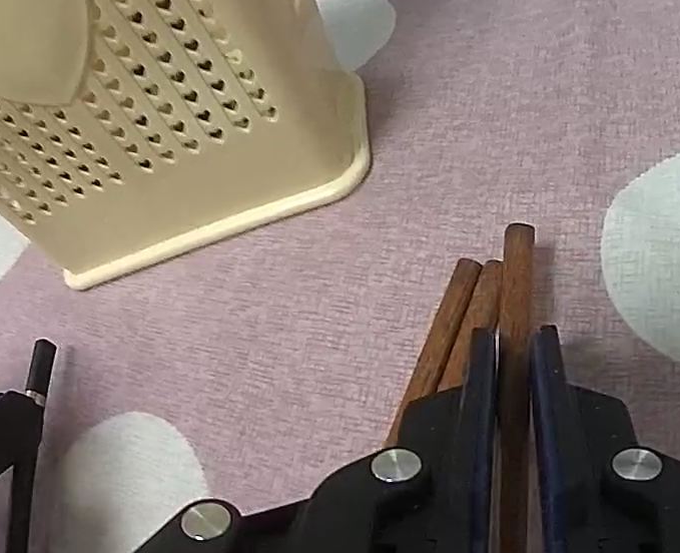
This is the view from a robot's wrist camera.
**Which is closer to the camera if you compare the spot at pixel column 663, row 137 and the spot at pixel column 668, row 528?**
spot at pixel column 668, row 528

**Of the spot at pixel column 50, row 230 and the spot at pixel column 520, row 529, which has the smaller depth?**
spot at pixel column 520, row 529

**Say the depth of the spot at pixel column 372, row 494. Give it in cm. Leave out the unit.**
7.5

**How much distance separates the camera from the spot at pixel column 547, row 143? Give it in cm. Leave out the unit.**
16.8

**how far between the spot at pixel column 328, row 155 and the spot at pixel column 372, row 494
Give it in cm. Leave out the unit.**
12.7

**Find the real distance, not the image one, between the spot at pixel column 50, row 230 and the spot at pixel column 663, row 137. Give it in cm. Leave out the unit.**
20.4

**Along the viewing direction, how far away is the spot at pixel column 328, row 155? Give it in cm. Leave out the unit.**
18.5

